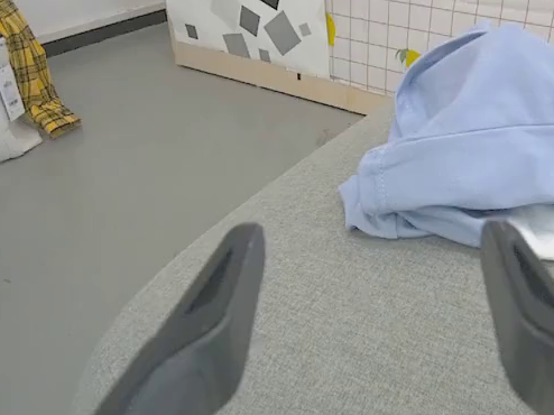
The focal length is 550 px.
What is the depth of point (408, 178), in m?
0.32
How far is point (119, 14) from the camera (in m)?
1.84
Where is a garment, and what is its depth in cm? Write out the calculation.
Position in the image: (528, 129)
Endpoints: (515, 27), (525, 205)
Apparent size = √((525 - 515)² + (205 - 27)²) = 178 px
True size ≈ 10.4 cm
Distance from the camera = focal length × true size / apparent size = 550 × 10.4 / 178 = 32.1 cm
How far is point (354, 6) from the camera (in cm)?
121.2
